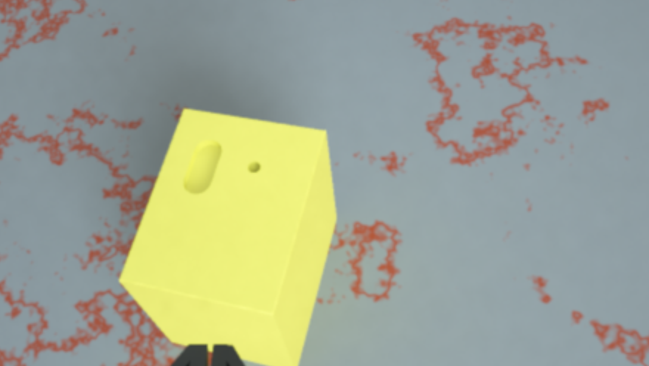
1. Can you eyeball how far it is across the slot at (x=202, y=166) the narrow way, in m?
0.010
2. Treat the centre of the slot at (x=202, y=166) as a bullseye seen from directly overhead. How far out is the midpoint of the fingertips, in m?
0.088
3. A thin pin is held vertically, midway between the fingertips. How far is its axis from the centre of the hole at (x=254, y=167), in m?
0.085
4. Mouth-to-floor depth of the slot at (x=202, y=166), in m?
0.003
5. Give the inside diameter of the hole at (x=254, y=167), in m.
0.004
